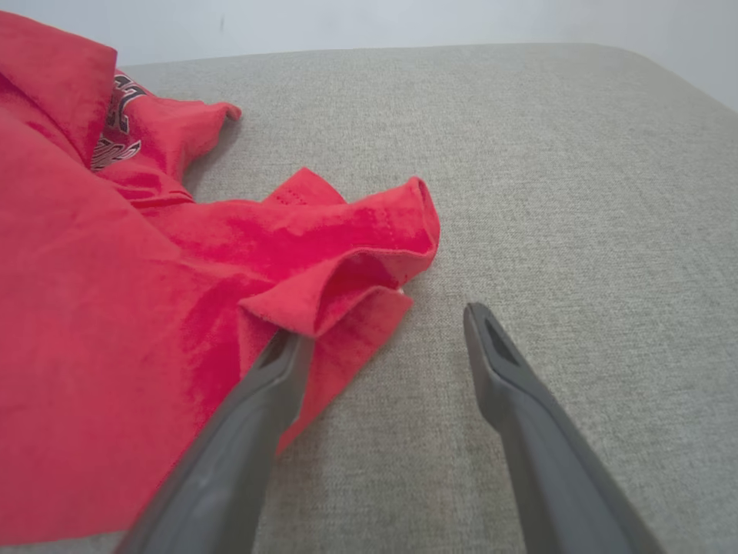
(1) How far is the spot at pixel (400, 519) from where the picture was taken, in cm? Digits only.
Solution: 9.9
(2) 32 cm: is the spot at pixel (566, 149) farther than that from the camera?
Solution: No
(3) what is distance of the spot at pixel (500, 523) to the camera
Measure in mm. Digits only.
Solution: 96
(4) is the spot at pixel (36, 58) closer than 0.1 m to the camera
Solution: No
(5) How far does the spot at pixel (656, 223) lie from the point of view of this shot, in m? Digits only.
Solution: 0.166
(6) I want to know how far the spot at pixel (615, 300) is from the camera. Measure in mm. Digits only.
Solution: 139
